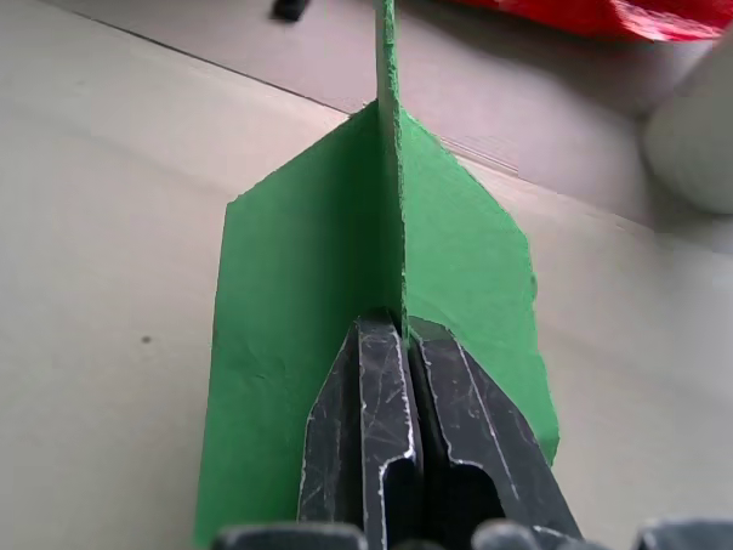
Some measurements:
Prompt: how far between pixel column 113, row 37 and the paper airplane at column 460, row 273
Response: Approximately 19.5 centimetres.

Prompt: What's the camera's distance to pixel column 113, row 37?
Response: Maybe 20.8 centimetres.

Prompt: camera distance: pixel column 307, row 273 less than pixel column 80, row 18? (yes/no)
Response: yes

